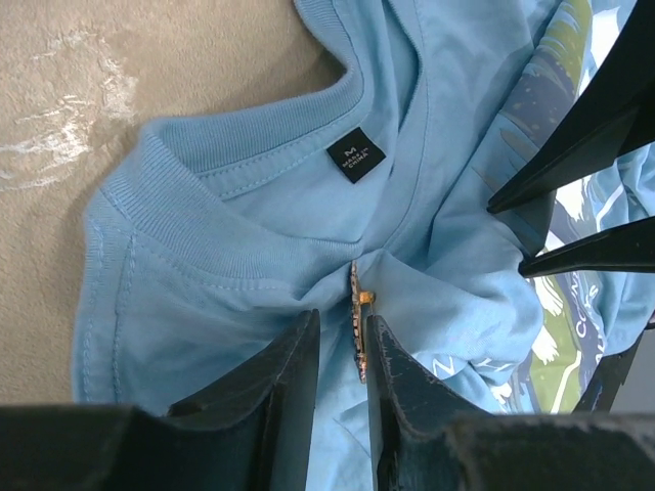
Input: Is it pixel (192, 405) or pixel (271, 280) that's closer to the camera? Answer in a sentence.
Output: That would be pixel (192, 405).
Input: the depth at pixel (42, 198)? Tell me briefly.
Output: Around 121 mm.
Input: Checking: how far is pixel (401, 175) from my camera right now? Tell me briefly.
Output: 190 mm.
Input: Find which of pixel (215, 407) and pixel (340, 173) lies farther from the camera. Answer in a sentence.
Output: That's pixel (340, 173).
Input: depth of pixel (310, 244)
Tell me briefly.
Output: Approximately 161 mm.
